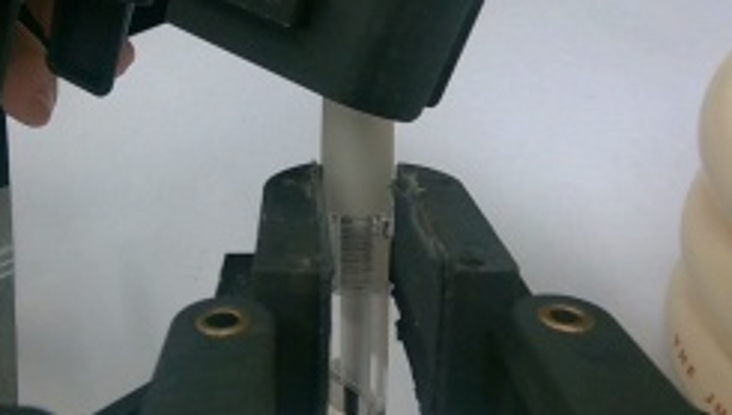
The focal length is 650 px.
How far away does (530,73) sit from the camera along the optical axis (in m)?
0.315

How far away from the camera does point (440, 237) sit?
3.31 inches

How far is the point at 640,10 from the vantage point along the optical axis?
337mm

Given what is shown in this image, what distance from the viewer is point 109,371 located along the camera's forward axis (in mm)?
231

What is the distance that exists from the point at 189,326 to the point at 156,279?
20.3cm

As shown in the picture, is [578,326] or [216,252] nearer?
[578,326]

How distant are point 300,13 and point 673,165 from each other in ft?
0.697

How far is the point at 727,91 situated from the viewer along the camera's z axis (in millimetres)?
140

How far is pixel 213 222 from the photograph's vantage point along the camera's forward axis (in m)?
0.278

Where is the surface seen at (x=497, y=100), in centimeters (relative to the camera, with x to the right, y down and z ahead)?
(6.0, -5.0, 30.5)

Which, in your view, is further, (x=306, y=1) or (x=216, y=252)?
(x=216, y=252)

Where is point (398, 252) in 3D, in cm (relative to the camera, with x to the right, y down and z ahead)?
(0.4, 0.6, 9.4)

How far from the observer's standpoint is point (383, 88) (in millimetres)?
80

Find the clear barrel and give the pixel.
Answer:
(351,317)

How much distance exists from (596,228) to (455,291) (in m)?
0.178

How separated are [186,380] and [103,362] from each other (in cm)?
19.5

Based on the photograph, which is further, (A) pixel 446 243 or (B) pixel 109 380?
(B) pixel 109 380

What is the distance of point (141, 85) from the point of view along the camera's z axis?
375 mm
